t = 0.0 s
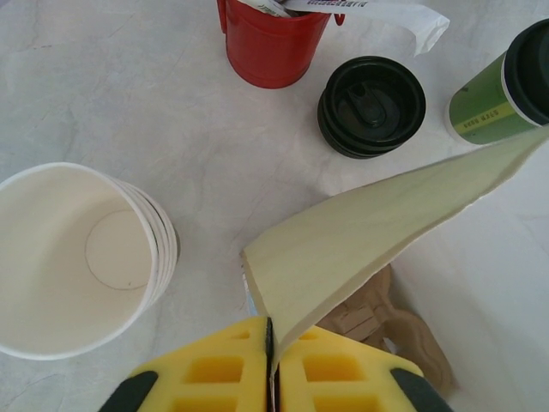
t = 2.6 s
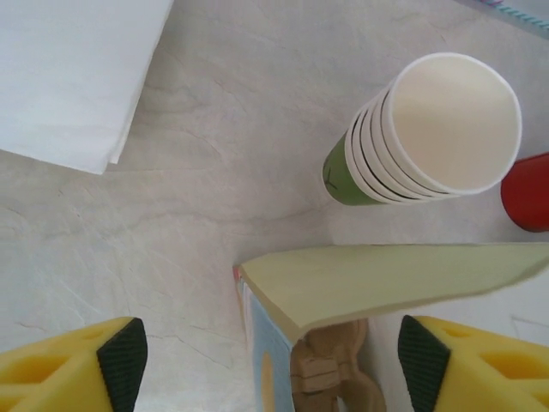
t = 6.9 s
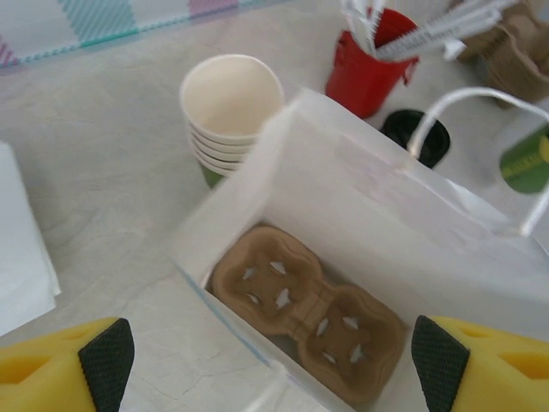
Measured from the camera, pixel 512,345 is 7 centimeters away.
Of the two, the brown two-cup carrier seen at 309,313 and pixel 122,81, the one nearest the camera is the brown two-cup carrier seen at 309,313.
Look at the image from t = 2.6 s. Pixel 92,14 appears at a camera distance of 28 centimeters.
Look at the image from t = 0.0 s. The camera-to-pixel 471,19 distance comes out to 38 centimeters.
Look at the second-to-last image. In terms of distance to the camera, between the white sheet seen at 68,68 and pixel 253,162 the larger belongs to pixel 253,162.
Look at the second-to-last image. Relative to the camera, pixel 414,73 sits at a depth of 20 centimeters.
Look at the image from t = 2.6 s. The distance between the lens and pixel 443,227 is 38 centimeters.
